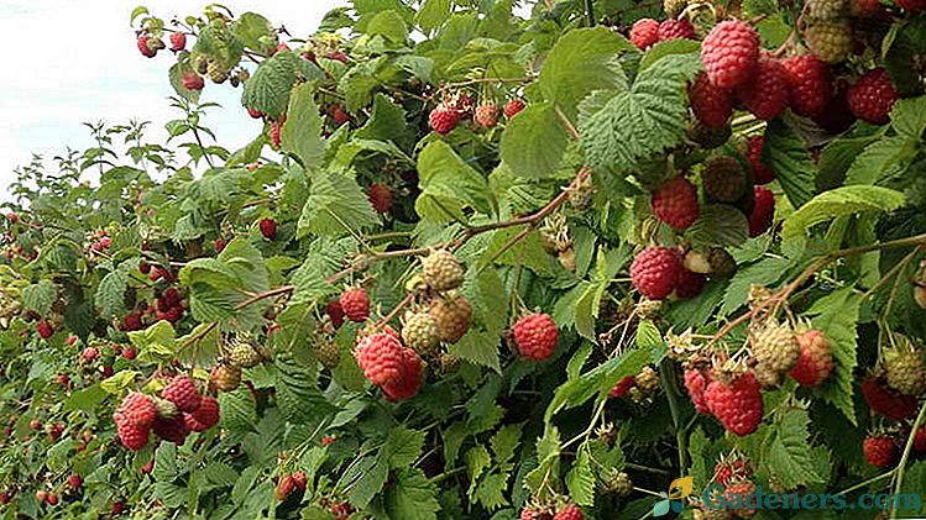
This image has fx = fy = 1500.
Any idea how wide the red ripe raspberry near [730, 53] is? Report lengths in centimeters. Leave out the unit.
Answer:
2.0
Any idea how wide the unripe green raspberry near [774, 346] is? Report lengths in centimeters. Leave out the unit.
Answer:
1.6
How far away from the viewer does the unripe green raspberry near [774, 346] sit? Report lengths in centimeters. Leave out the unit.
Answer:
51.9
